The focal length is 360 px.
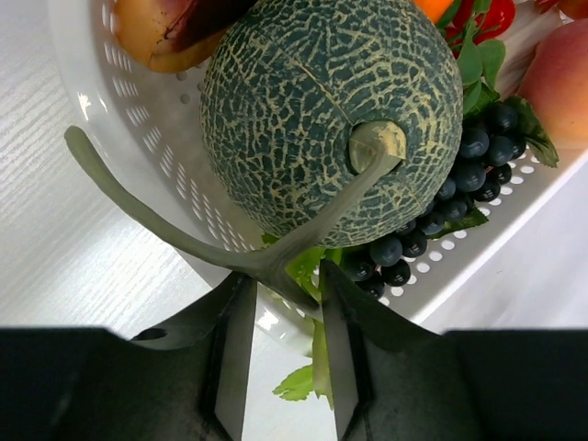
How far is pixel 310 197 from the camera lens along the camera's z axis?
0.432 feet

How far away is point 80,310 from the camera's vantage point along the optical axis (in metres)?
0.211

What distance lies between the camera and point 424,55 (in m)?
0.126

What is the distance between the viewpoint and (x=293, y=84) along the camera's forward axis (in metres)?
0.119

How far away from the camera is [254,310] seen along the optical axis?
0.092m

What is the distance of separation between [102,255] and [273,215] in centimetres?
12.5

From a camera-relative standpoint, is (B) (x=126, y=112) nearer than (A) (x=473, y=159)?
Yes

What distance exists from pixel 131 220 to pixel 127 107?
0.301 feet

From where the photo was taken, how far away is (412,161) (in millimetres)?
132

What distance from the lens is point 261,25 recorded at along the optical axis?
0.125 metres

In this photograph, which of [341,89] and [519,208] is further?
[519,208]

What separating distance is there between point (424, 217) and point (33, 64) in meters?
0.222

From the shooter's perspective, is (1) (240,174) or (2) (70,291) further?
(2) (70,291)

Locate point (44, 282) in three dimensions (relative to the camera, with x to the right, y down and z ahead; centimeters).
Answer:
(-14.1, 3.3, 19.9)

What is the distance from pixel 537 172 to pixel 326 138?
0.196m

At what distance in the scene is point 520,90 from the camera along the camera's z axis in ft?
0.727

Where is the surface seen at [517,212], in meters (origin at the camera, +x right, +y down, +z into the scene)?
(0.143, -0.007, 0.229)

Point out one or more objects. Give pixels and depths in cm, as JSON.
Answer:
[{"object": "T-shaped stem", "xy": [276, 266], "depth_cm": 12.1}, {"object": "green netted melon", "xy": [331, 110], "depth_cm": 11.9}, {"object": "green leaf", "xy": [299, 381], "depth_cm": 18.2}, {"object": "peach ball", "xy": [561, 83], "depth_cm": 20.1}]
